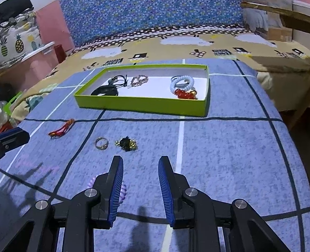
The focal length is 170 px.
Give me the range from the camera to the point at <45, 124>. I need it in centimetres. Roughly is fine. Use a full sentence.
The point at <45, 124> sits 32 centimetres from the camera.
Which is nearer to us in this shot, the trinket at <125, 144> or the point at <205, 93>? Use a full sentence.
Between the point at <205, 93> and the trinket at <125, 144>, the nearer to the camera turns out to be the trinket at <125, 144>.
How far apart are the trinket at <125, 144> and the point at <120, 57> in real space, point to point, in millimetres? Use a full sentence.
Measured in 3D, the distance from the trinket at <125, 144> to the point at <120, 57> is 748 millimetres.
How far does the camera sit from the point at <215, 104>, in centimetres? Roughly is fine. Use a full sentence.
The z-distance from the camera to the point at <215, 104> is 29 centimetres.
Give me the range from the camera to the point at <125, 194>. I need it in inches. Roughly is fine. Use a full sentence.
The camera sees the point at <125, 194> at a depth of 7 inches.
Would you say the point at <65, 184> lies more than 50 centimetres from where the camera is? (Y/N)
N
